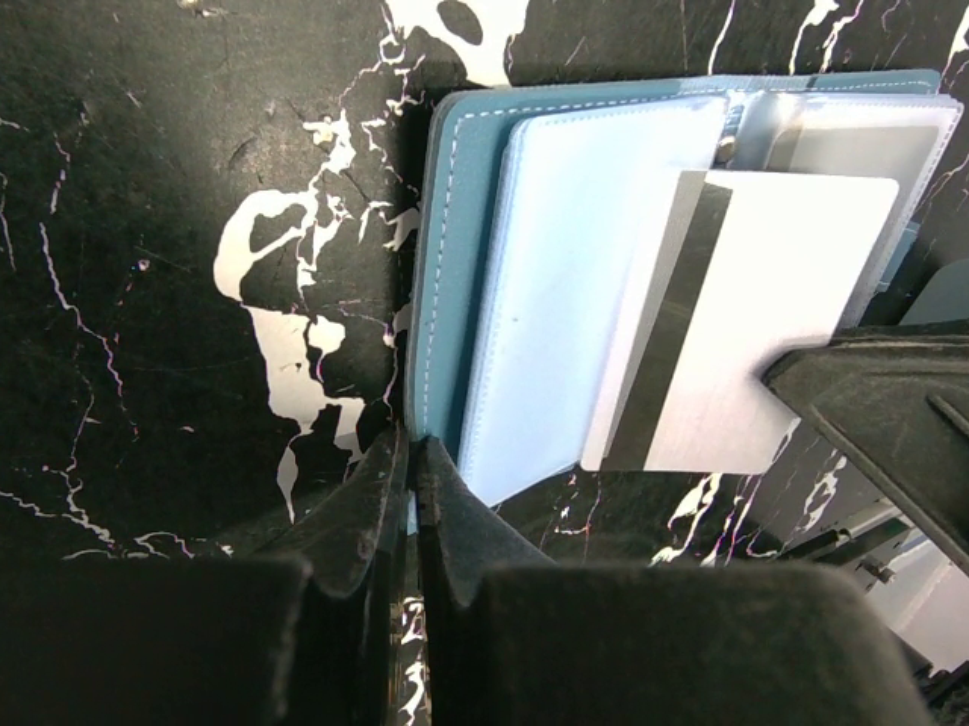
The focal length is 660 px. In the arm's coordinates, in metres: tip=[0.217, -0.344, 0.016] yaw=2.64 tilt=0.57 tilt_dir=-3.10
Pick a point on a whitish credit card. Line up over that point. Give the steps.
Whitish credit card: at (774, 303)
Where the gripper would land: (403, 439)
Error right in the image ~ 0.086 m
Error up in the image ~ 0.026 m
Image right, in the arm's axes = (cos(yaw), sin(yaw)) = (cos(2.64), sin(2.64)) = (-0.877, 0.481)
Image up, in the arm's axes = (-sin(yaw), cos(yaw)) = (-0.481, -0.877)
Move = error right * image right + error up * image up = 0.086 * (-0.877, 0.481) + 0.026 * (-0.481, -0.877) = (-0.088, 0.019) m
Target = tip + move = (0.217, -0.344) + (-0.088, 0.019) = (0.129, -0.325) m
Distance to move = sqrt((-0.088)**2 + 0.019**2) = 0.090 m
Lined up before the move (within 0.02 m)? 0.090 >= 0.02, so no
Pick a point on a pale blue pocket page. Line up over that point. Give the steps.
Pale blue pocket page: at (562, 286)
Where the gripper would land: (403, 439)
Error right in the image ~ 0.030 m
Error up in the image ~ 0.038 m
Image right, in the arm's axes = (cos(yaw), sin(yaw)) = (cos(2.64), sin(2.64)) = (-0.877, 0.481)
Image up, in the arm's axes = (-sin(yaw), cos(yaw)) = (-0.481, -0.877)
Move = error right * image right + error up * image up = 0.030 * (-0.877, 0.481) + 0.038 * (-0.481, -0.877) = (-0.045, -0.019) m
Target = tip + move = (0.217, -0.344) + (-0.045, -0.019) = (0.172, -0.363) m
Distance to move = sqrt((-0.045)**2 + (-0.019)**2) = 0.049 m
Lined up before the move (within 0.02 m)? 0.049 >= 0.02, so no
